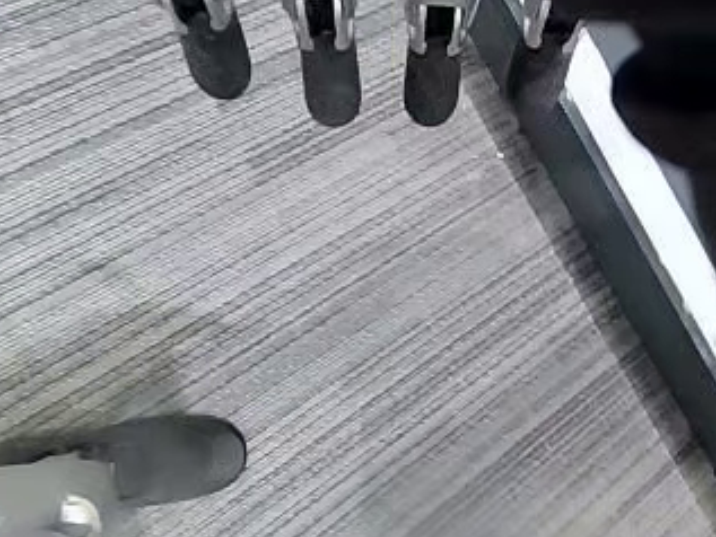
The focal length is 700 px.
Q1. More than 12 inches between the camera and the point at (184,1)?
A1. nope

Q2. More than 52 inches between the camera and the point at (701,515)?
A2. nope

Q3. More than 8 inches between the camera and the point at (68,317)?
A3. yep

Q4. More than 30 inches between the camera and the point at (276,366)?
A4. nope

Q5. More than 10 inches between the camera and the point at (150,389)?
A5. yep

Q6. More than 3.2 inches between the camera and the point at (229,80)?
A6. yep

